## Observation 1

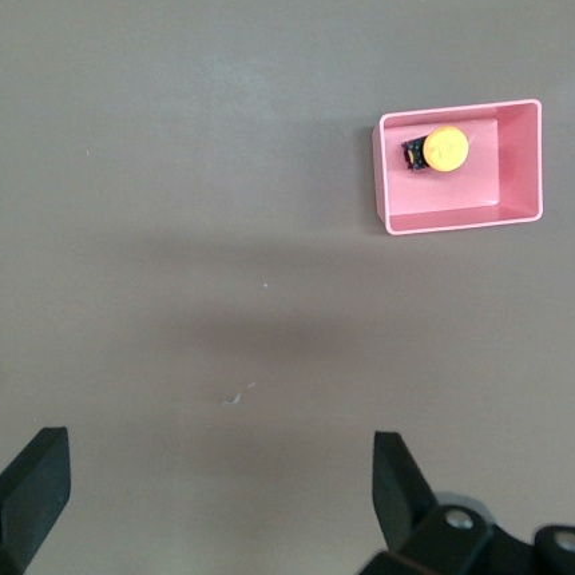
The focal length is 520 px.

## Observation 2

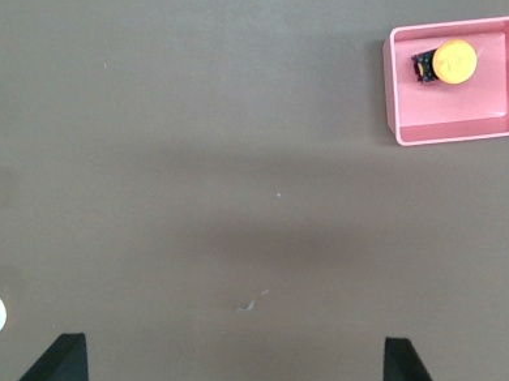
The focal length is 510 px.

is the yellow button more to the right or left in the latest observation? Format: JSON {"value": "right"}
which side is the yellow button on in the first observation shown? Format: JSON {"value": "right"}
